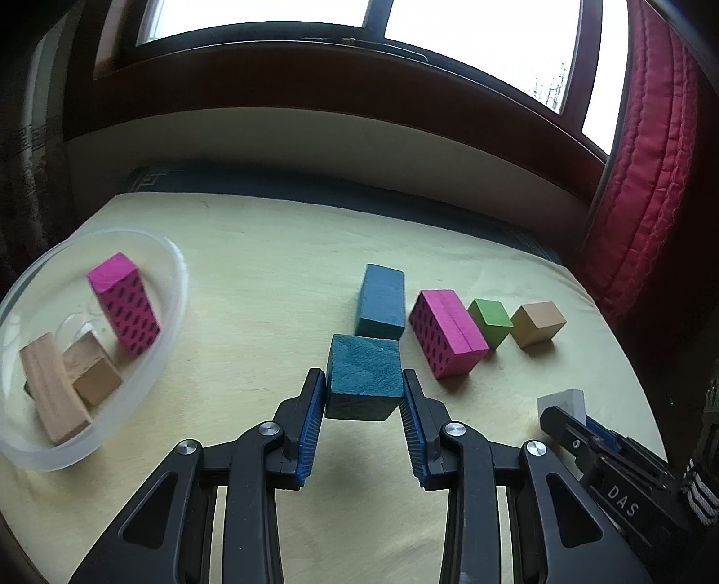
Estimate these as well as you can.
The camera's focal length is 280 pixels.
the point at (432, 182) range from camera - 17 in
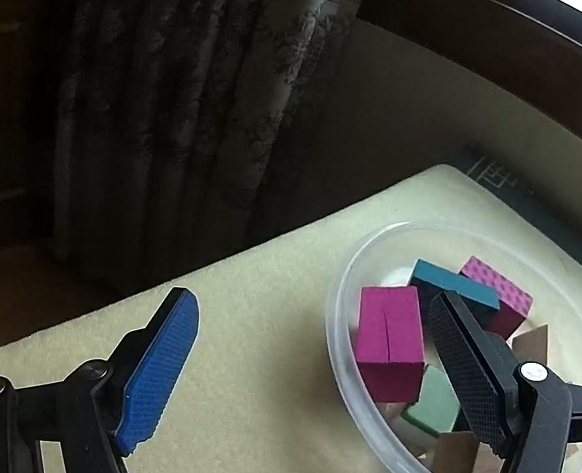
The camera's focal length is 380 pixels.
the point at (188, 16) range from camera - 20 in
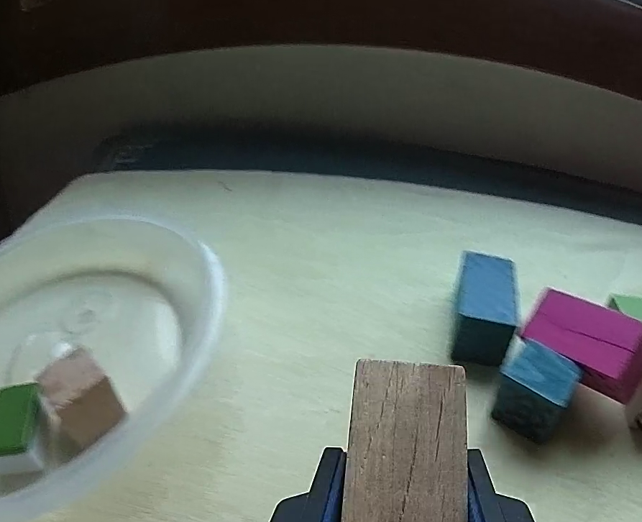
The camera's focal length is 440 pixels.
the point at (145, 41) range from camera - 17 in
